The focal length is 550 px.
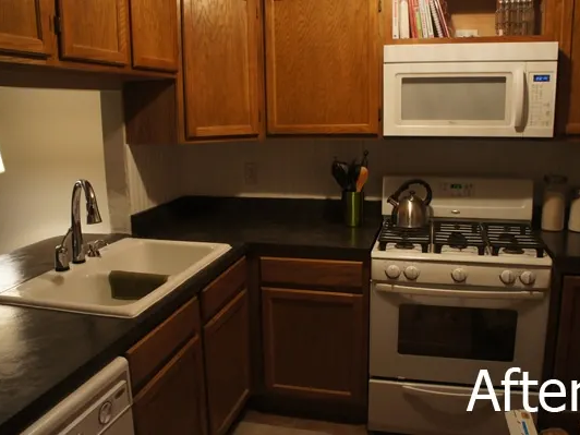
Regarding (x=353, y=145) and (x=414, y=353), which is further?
(x=353, y=145)

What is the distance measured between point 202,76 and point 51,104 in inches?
30.9

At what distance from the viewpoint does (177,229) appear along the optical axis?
8.27 feet

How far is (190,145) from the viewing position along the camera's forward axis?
9.60ft

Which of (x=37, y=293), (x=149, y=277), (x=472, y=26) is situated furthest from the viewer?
(x=472, y=26)

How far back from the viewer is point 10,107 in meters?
2.49

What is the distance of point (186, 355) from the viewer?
5.83 ft

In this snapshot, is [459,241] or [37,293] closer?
[37,293]

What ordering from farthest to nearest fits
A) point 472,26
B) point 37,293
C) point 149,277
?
1. point 472,26
2. point 149,277
3. point 37,293

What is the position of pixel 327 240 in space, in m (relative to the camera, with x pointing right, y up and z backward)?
(0.16, -0.10, -2.31)

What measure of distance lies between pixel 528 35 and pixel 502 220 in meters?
0.81

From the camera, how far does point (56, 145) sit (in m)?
2.57

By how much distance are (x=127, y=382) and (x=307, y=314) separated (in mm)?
1046

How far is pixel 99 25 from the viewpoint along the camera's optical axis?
173 centimetres

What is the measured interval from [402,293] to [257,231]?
2.36 feet

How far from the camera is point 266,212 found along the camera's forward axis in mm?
2883

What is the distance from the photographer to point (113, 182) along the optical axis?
2.40 m

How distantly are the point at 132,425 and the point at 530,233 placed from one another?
5.87 ft

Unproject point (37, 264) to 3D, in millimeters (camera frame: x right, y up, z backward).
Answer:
(-912, -169, -1993)

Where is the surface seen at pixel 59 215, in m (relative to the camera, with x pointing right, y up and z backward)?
(-1.11, 0.01, -2.65)

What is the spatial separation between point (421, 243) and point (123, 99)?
4.51 feet

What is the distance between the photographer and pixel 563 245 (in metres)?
2.18

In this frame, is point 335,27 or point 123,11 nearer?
point 123,11
